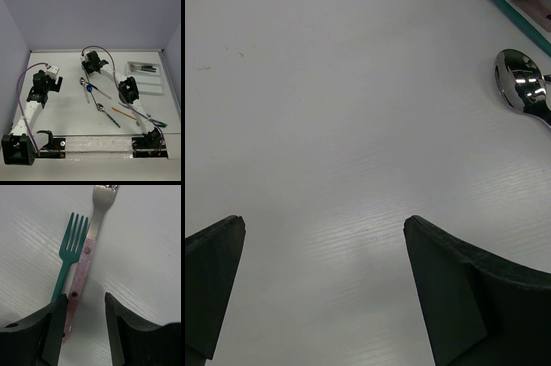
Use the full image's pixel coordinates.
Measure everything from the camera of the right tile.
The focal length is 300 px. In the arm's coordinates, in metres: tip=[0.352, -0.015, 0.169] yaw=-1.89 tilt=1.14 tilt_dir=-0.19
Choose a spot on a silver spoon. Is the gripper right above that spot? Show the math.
Silver spoon: at (523, 80)
Going straight down, the gripper lands at: (370, 238)
Offset right in the image ≈ 0.146 m
Offset up in the image ≈ 0.135 m
Image right, in the arm's axes = (cos(yaw), sin(yaw)) = (cos(-1.89), sin(-1.89)) = (-0.314, -0.949)
Image up, in the arm's axes = (-sin(yaw), cos(yaw)) = (0.949, -0.314)
Move = offset right × image right + offset up × image up = 0.146 × (-0.314, -0.949) + 0.135 × (0.949, -0.314) = (0.082, -0.181) m
New position = tip + move = (0.352, -0.015) + (0.082, -0.181) = (0.434, -0.196) m
Distance to move = √(0.082² + (-0.181)²) = 0.199 m
Lined up (within 0.02 m)? 0.199 ≥ 0.02, so no
